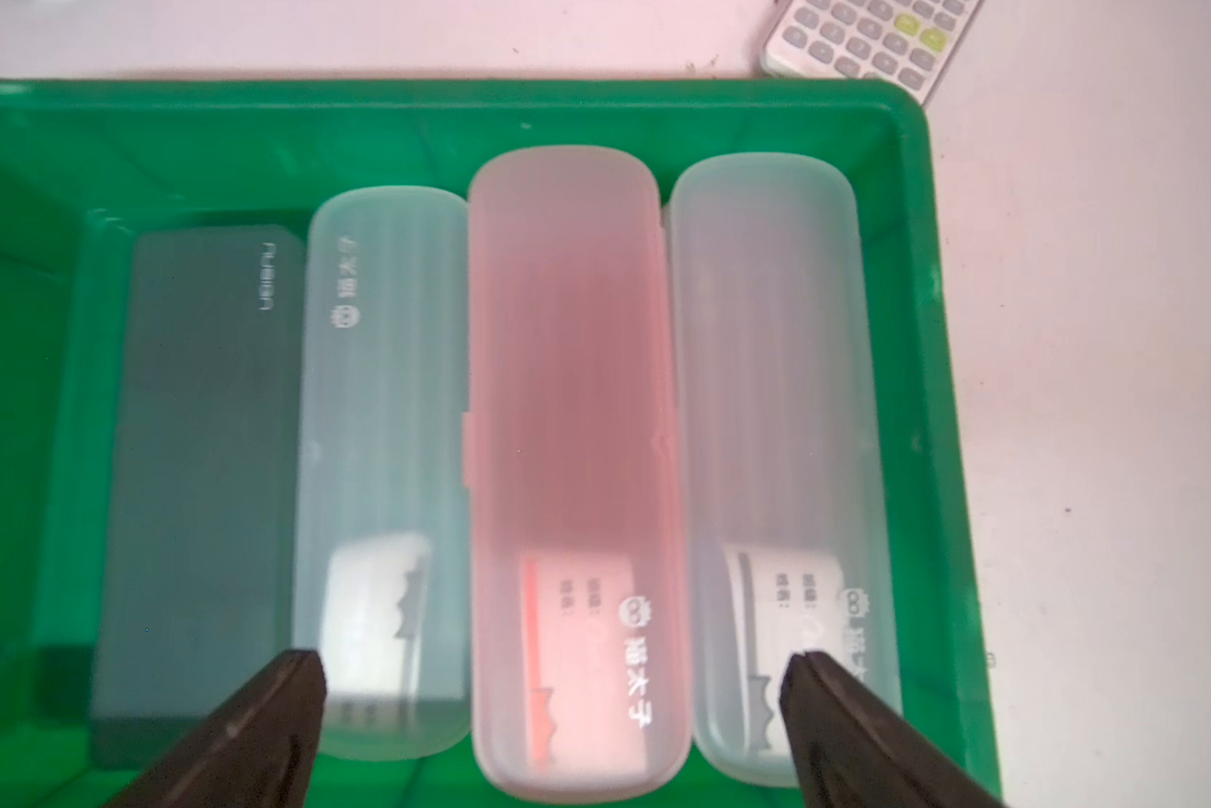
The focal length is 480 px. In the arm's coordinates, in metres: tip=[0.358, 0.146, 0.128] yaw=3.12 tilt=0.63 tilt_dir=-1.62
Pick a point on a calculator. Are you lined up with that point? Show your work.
Calculator: at (870, 31)
Going straight down, the gripper lands at: (569, 601)
Gap right in the picture ≈ 0.149 m
Gap up in the picture ≈ 0.245 m
Picture right, in the arm's axes = (cos(yaw), sin(yaw)) = (cos(3.12), sin(3.12)) = (-1.000, 0.022)
Picture up, in the arm's axes = (-sin(yaw), cos(yaw)) = (-0.022, -1.000)
Move = gap right × picture right + gap up × picture up = 0.149 × (-1.000, 0.022) + 0.245 × (-0.022, -1.000) = (-0.154, -0.242) m
Goal = tip + move = (0.358, 0.146) + (-0.154, -0.242) = (0.204, -0.096) m
Distance to move = √((-0.154)² + (-0.242)²) = 0.287 m
Lined up (within 0.02 m)? 0.287 ≥ 0.02, so no
